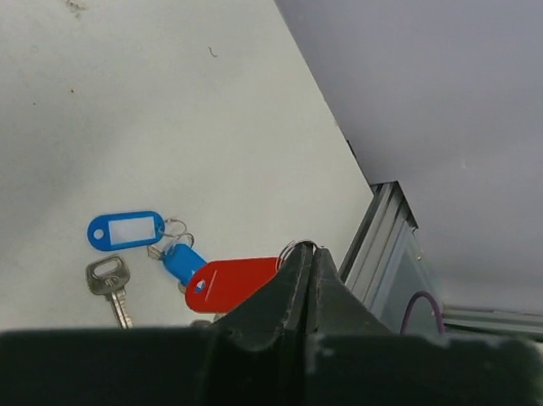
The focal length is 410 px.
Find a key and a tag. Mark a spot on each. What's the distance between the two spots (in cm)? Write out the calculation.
Key: pixel (108, 275), depth: about 24.1 cm
Tag: pixel (133, 229), depth: about 25.6 cm
Gap across the image: about 2.8 cm
Depth gap = 25.6 - 24.1 = 1.5 cm
Total distance = sqrt(gap across the image^2 + depth gap^2) = sqrt(2.8^2 + 1.5^2) = 3.2 cm
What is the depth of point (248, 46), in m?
0.350
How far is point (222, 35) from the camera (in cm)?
32.7
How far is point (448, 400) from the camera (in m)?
0.030
